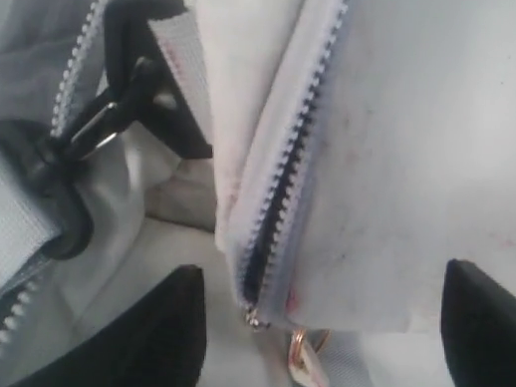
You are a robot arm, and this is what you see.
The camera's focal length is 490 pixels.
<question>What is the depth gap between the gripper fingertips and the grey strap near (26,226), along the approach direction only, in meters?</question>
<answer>That'd be 0.019m.</answer>
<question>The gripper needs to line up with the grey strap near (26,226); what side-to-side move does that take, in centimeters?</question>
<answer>Something like 8.0cm to the left.</answer>
